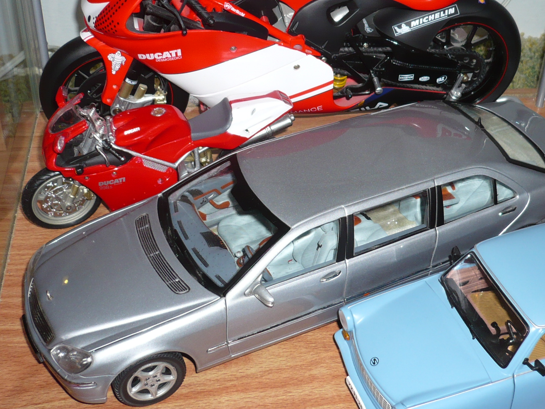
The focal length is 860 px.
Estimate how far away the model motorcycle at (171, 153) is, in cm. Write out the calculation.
Edge pixels: (21, 199), (288, 96)
Real span ≈ 17.6 cm
Span in pixels = √((288 - 21)² + (199 - 96)²) = 286 px
Depth = focal length · real span / span in pixels = 860 · 17.6 / 286 = 52.9 cm
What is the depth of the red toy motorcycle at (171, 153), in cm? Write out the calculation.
Edge pixels: (21, 200), (292, 102)
Real span ≈ 17.7 cm
Span in pixels = √((292 - 21)² + (200 - 102)²) = 288 px
Depth = focal length · real span / span in pixels = 860 · 17.7 / 288 = 52.9 cm
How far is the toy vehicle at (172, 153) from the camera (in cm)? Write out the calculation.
Edge pixels: (22, 201), (292, 103)
Real span ≈ 17.7 cm
Span in pixels = √((292 - 22)² + (201 - 103)²) = 287 px
Depth = focal length · real span / span in pixels = 860 · 17.7 / 287 = 53.0 cm
